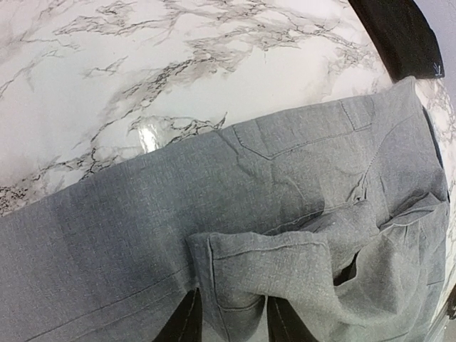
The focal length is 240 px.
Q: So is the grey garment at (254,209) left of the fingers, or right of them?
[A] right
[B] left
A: [A]
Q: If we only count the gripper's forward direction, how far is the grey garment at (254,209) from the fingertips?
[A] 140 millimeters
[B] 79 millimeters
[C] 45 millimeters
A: [B]
